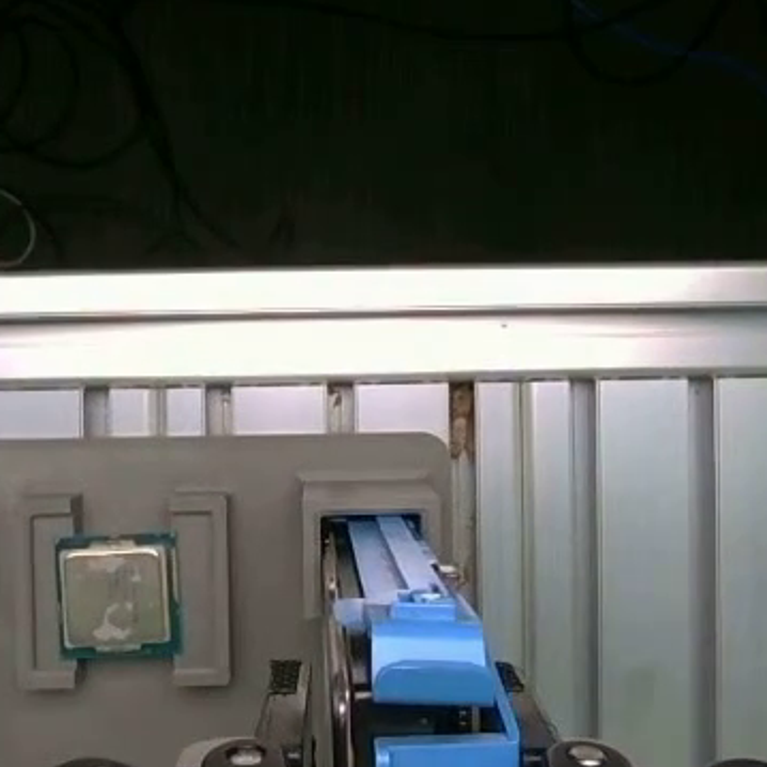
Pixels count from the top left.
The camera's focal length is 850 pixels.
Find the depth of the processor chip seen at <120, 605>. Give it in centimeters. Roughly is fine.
26 cm

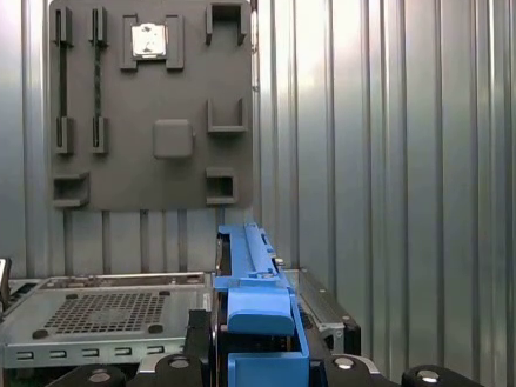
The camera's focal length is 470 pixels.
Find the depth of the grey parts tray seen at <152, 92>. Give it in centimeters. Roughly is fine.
48 cm

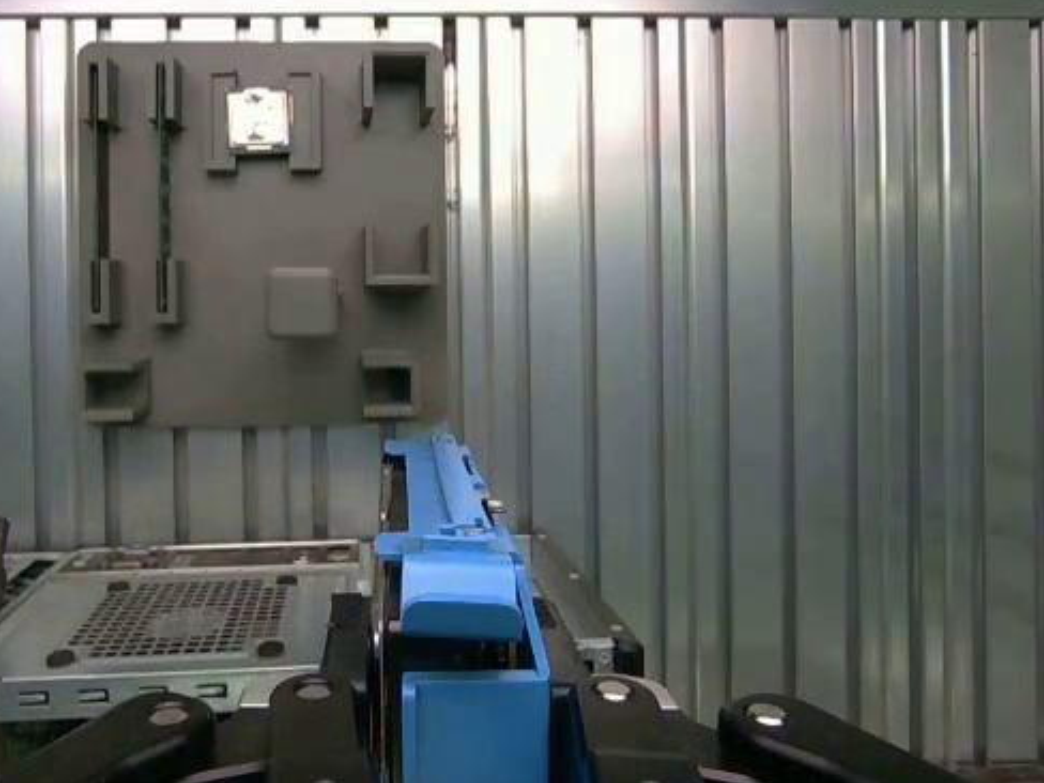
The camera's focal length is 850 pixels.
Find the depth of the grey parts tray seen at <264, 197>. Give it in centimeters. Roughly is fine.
48 cm

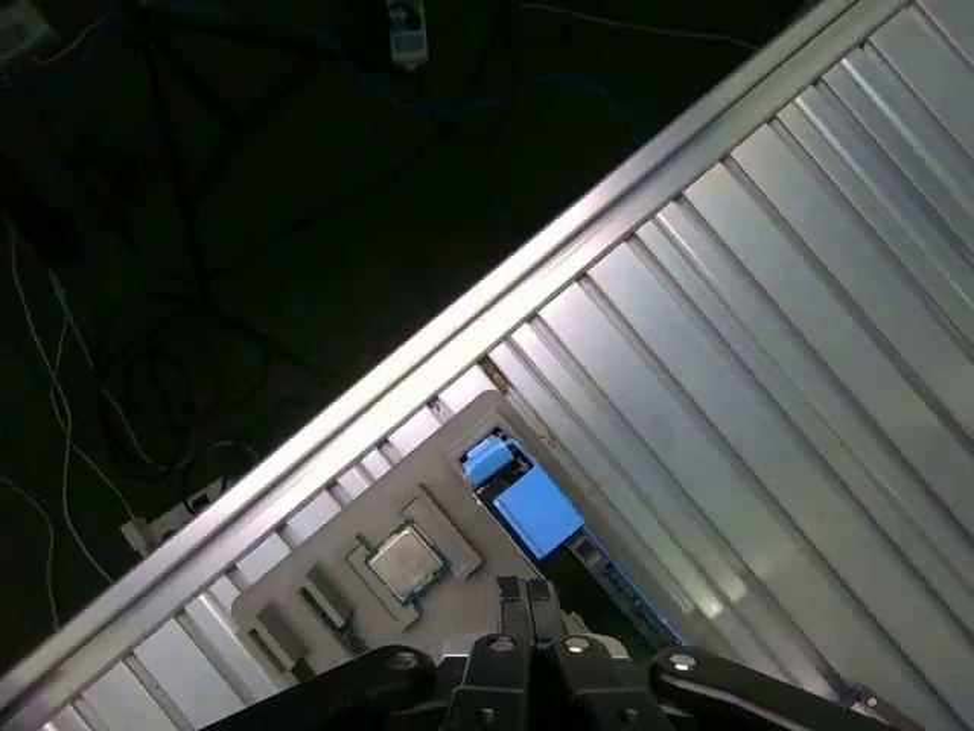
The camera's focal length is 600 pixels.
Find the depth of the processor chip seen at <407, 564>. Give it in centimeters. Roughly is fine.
34 cm

